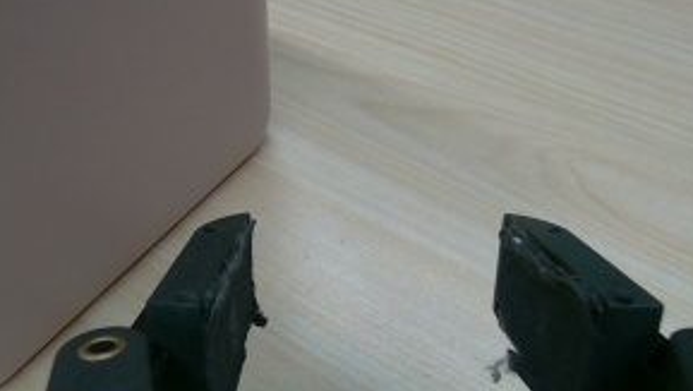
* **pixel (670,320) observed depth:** 16cm
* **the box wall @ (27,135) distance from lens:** 11cm
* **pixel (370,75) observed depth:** 24cm
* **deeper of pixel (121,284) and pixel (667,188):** Pixel (667,188)
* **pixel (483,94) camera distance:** 23cm
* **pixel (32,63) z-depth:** 10cm
